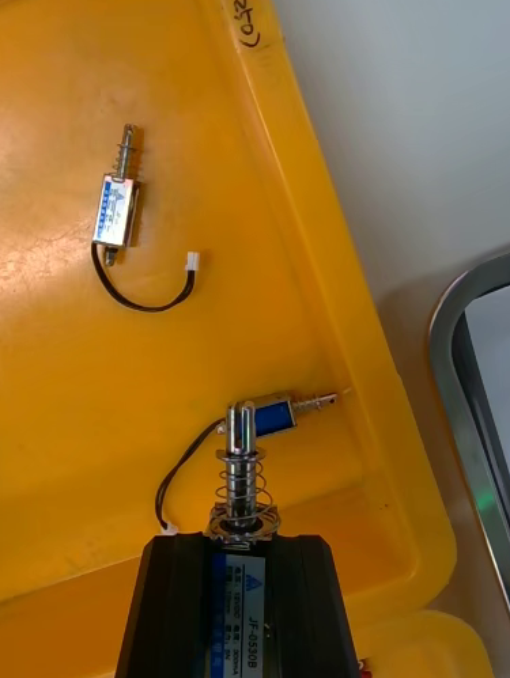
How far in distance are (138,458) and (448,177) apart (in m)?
0.200

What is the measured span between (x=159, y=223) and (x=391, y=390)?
126 millimetres

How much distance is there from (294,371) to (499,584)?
139 mm

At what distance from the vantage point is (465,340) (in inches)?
10.01

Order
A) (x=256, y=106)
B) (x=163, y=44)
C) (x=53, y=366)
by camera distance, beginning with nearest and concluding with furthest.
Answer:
1. (x=256, y=106)
2. (x=163, y=44)
3. (x=53, y=366)

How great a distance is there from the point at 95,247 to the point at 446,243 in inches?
6.36

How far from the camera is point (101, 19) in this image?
0.219 metres

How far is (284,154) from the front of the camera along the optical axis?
0.565 ft

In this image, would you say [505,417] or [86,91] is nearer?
[86,91]

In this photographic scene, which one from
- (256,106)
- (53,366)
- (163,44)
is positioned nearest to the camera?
(256,106)

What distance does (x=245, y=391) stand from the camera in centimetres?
26.2

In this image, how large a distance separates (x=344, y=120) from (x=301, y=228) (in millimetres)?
85

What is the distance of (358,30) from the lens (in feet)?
0.733

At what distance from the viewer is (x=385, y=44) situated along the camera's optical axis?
0.225m

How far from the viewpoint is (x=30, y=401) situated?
262 millimetres

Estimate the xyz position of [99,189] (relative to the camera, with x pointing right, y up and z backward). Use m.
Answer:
(-0.070, 0.068, -0.237)

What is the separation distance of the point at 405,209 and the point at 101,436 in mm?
183

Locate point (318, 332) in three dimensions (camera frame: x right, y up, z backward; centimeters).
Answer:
(3.0, 0.4, -25.5)

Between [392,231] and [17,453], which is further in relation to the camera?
[17,453]

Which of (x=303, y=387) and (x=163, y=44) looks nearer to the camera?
(x=163, y=44)

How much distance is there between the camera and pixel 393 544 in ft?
0.747

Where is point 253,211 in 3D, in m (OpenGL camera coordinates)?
(-0.001, 0.058, -0.240)

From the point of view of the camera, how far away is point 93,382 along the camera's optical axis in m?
0.260
